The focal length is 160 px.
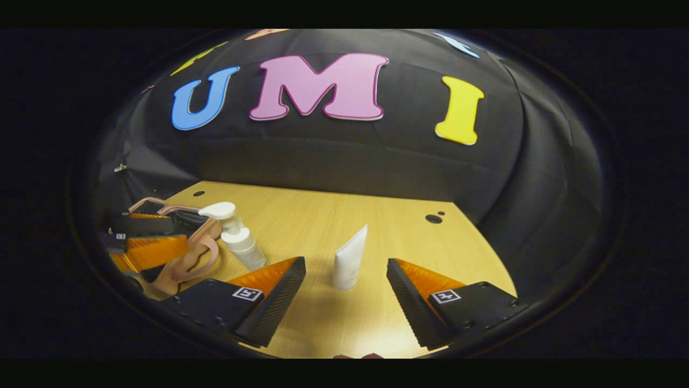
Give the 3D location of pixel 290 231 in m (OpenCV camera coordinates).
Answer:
(-0.122, 0.064, 0.353)

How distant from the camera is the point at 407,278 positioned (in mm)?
104

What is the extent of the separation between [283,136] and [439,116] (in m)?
0.473

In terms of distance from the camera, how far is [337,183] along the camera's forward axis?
53.0 centimetres

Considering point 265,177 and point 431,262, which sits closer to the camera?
point 431,262

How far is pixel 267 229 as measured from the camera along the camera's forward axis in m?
0.351

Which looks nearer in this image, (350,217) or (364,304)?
(364,304)

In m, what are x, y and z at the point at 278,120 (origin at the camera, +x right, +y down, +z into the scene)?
(-0.195, -0.284, 0.377)

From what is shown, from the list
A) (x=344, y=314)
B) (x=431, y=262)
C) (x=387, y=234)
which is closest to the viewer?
(x=344, y=314)

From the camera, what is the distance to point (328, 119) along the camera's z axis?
14.96 inches

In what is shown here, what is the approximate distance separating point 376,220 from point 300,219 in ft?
0.638

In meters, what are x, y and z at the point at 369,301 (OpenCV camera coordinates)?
(0.038, 0.167, 0.210)

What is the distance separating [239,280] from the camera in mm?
83

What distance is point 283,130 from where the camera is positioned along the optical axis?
402mm

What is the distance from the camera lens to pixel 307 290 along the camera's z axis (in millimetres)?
222

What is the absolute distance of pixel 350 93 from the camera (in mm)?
323

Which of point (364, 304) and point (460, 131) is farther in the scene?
point (460, 131)

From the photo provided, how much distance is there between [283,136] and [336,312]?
501 mm

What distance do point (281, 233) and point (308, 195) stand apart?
0.202 metres

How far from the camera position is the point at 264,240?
31.7cm

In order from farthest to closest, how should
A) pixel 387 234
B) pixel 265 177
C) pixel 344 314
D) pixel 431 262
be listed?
pixel 265 177 → pixel 387 234 → pixel 431 262 → pixel 344 314

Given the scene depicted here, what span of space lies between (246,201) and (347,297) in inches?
17.41

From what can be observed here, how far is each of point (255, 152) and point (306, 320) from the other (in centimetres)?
53.9
